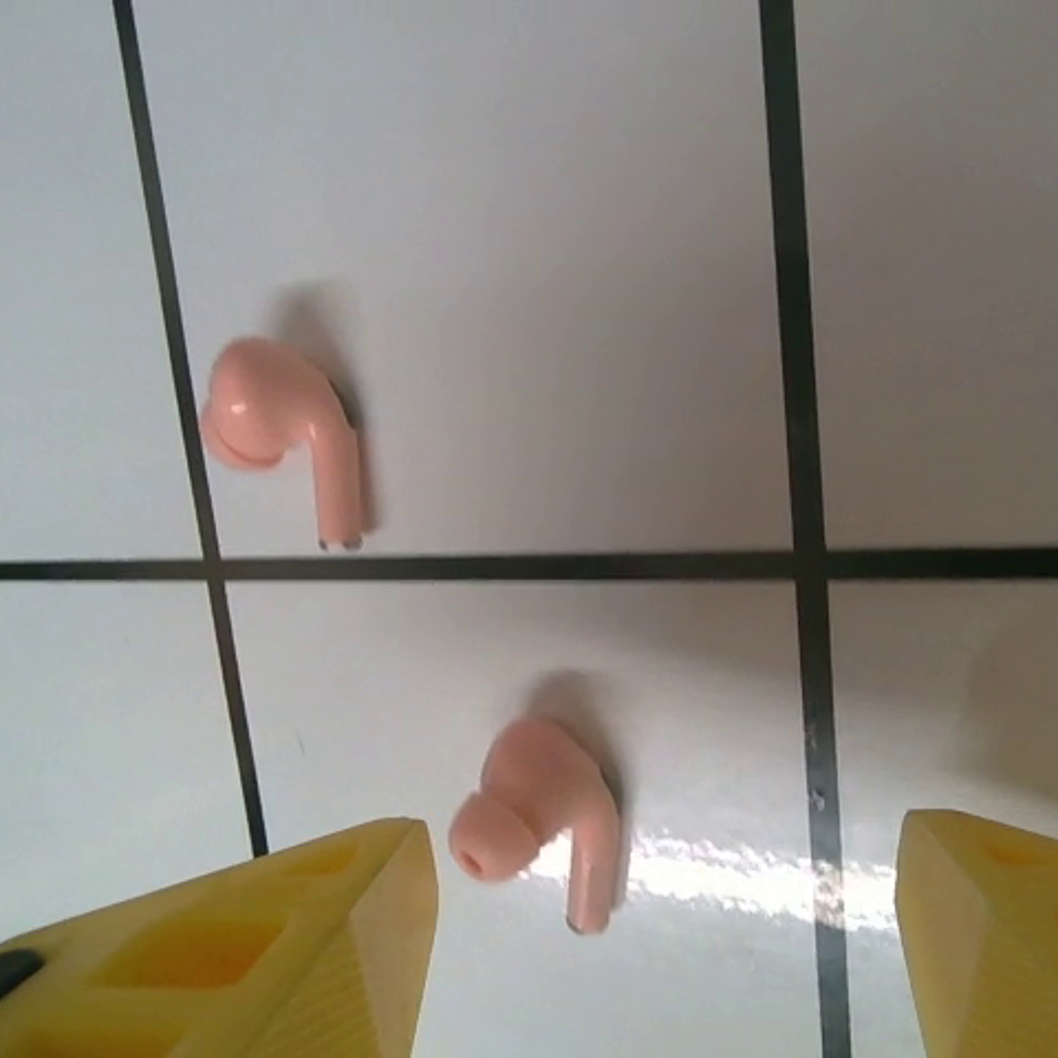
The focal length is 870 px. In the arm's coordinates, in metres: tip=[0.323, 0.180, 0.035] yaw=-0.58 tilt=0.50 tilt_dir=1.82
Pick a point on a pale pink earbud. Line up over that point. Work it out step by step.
Pale pink earbud: at (541, 816)
Going straight down, the gripper lands at: (733, 773)
Error right in the picture ≈ -0.024 m
Error up in the picture ≈ -0.006 m
Picture right, in the arm's axes = (cos(yaw), sin(yaw)) = (cos(-0.58), sin(-0.58)) = (0.836, -0.548)
Picture up, in the arm's axes = (-sin(yaw), cos(yaw)) = (0.548, 0.836)
Move = error right × picture right + error up × picture up = -0.024 × (0.836, -0.548) + (-0.006) × (0.548, 0.836) = (-0.023, 0.008) m
New position = tip + move = (0.323, 0.180) + (-0.023, 0.008) = (0.300, 0.188) m
Distance to move = √((-0.023)² + 0.008²) = 0.024 m
Lined up already (within 0.02 m)? 0.024 ≥ 0.02, so no
